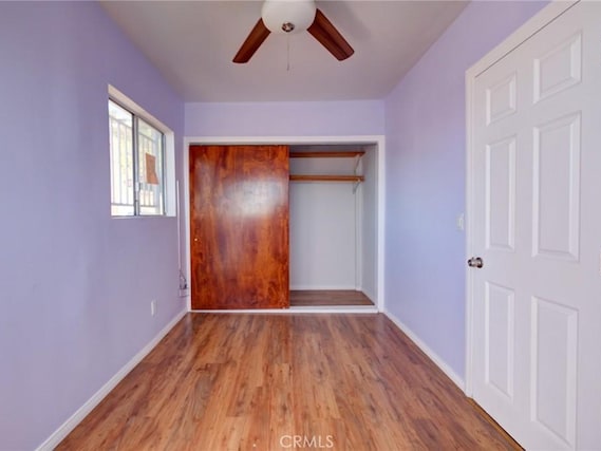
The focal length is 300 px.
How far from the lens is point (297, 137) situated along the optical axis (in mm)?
3629

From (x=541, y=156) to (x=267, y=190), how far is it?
2739 millimetres

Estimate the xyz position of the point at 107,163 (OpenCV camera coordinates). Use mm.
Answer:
(-1319, -425, 1976)

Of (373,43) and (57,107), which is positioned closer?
(57,107)

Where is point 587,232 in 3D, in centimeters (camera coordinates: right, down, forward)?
(112, 3, 123)

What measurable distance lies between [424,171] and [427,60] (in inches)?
36.8

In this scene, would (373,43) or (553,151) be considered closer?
(553,151)

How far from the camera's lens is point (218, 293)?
371cm

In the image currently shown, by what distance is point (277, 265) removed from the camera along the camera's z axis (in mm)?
3748

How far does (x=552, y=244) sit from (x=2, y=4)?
8.51ft

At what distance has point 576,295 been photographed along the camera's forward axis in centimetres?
127

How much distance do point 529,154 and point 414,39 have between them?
146 centimetres

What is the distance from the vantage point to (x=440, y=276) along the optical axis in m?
2.40

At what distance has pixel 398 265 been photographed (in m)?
3.31

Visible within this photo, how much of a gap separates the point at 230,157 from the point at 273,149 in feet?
1.75

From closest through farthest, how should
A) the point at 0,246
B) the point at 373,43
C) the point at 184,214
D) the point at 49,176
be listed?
the point at 0,246
the point at 49,176
the point at 373,43
the point at 184,214

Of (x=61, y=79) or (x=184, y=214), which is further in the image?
(x=184, y=214)

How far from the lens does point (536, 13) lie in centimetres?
146

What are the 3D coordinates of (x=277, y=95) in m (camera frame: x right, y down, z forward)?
(-0.27, -1.49, 3.41)

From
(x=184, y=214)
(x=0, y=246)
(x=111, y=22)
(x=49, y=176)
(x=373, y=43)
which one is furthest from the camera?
(x=184, y=214)

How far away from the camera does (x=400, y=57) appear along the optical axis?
8.83 ft

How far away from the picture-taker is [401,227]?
10.6ft

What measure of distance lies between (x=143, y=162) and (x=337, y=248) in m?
3.14
